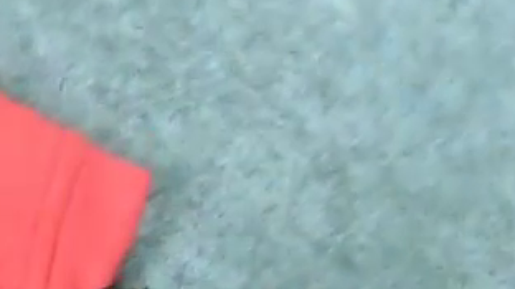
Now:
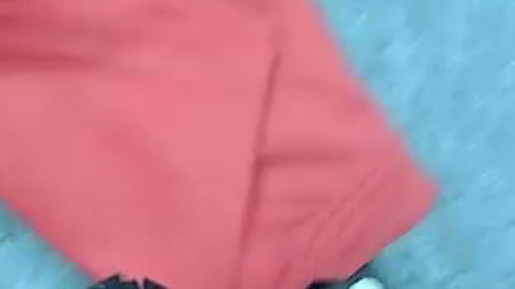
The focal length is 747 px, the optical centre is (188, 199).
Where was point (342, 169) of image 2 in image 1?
[50, 211]
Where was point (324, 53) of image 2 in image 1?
out of view
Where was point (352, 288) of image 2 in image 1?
out of view
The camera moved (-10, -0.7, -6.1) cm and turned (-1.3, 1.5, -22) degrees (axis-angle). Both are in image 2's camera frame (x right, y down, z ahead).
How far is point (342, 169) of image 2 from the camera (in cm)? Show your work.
In image 1: (50, 211)
Lens distortion: small
Corrected for the turn = (50, 211) rotated by (1.3, -1.5, 22) degrees = (39, 138)
Shift in x = 39 − 342 = -303 px
Pixels from centre = 39 − 188 = -149 px
Depth = (focal length × move right − pixels from centre × move ahead) ÷ shift = (747 × (-10) − (-149) × (-6.1)) ÷ (-303) = (-7470 − 908.9) ÷ (-303) = -8378.9 ÷ (-303) = 27.7 cm
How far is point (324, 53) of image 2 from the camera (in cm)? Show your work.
In image 1: out of view, so can't triangulate
Depth ≈ 26.4 cm
